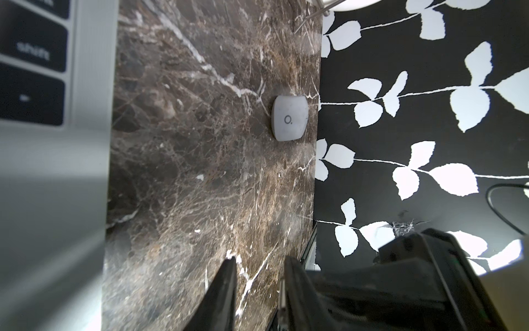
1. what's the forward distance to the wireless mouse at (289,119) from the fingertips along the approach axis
19.1 cm more.
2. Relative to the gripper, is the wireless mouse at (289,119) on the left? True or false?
false
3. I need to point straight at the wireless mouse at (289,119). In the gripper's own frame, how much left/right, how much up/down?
You'd move 4.2 cm to the right and 2.0 cm up.
